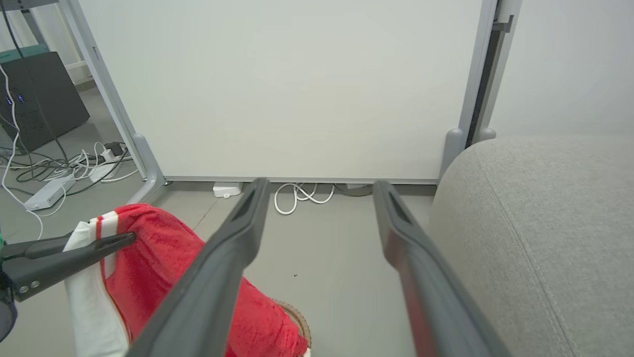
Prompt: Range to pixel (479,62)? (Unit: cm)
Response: Depth: 56.9 centimeters.

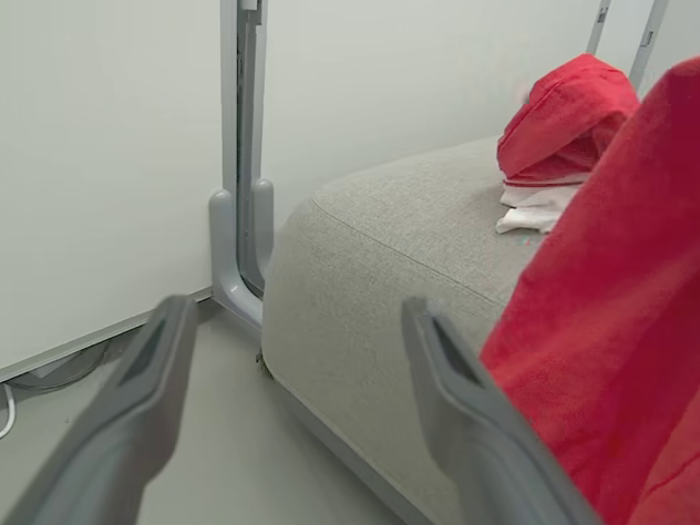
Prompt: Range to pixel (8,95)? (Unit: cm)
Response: Depth: 53.6 centimeters.

